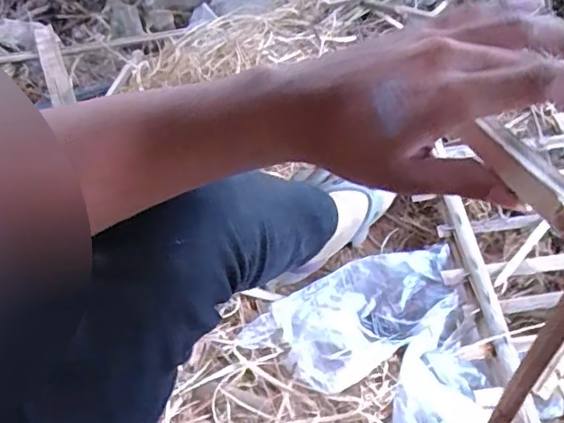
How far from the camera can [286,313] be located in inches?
29.28

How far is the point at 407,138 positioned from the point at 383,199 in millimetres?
565

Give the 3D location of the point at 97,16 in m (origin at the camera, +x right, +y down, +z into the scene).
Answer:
(-0.358, -0.379, 1.052)

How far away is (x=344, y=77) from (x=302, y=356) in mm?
500

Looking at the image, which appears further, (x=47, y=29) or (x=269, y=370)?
(x=47, y=29)

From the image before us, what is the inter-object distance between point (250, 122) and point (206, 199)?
2.84 inches

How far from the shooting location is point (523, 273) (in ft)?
2.603

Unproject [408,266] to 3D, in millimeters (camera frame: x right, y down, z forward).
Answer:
(187, 81, 803)

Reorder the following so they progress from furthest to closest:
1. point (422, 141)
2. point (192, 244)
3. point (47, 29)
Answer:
point (47, 29), point (192, 244), point (422, 141)

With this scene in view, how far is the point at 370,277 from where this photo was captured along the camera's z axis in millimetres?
801

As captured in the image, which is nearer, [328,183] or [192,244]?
[192,244]

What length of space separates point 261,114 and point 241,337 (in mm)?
484

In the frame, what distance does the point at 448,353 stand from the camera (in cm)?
73.0

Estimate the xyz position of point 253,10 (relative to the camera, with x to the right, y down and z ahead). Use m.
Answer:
(-0.045, -0.322, 0.867)

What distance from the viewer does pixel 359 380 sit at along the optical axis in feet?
2.326

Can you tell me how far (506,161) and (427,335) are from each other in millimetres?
521

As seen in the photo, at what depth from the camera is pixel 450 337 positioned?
29.37 inches

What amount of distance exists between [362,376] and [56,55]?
71.1 cm

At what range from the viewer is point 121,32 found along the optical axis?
0.978 metres

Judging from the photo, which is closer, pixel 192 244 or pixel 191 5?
pixel 192 244

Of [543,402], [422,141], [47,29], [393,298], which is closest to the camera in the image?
[422,141]

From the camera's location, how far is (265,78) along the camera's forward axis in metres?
0.289

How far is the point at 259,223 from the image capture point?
17.20 inches
